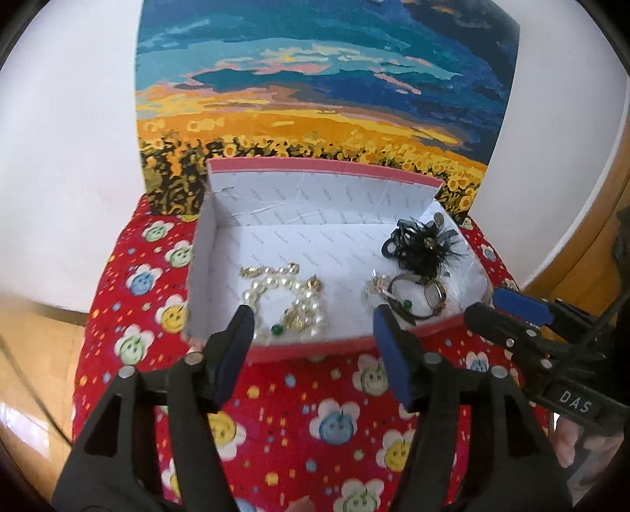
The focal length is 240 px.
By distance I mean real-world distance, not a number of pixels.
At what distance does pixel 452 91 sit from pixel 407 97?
71 millimetres

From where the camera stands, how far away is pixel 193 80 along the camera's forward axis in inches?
7.07

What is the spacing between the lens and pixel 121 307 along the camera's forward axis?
6.97 inches

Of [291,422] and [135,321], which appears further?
[135,321]

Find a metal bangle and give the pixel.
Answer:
(417, 295)

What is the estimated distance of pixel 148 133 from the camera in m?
0.20

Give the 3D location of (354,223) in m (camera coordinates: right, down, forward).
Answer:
(0.057, -0.037, 0.309)

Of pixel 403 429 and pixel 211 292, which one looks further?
pixel 211 292

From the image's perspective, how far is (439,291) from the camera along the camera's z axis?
0.733 ft

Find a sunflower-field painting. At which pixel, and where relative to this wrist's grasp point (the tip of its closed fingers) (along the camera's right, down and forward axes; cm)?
(315, 99), offset (0.5, -19.4, 8.7)

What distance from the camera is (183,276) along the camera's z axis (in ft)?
0.71

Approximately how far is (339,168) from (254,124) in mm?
103

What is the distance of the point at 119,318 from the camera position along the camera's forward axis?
168 mm

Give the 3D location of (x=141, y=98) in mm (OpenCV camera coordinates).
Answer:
(-184, -166, 173)

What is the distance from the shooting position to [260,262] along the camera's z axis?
0.795 feet

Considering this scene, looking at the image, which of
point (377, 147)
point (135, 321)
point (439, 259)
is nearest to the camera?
point (135, 321)

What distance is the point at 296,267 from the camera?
0.24 m

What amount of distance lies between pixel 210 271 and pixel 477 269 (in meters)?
0.28

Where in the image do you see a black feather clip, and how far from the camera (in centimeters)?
[423,246], 24.3 centimeters

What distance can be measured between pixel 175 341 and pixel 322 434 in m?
0.14

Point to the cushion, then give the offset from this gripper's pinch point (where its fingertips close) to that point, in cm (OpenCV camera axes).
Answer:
[315, 414], offset (0.4, 8.8, 2.2)
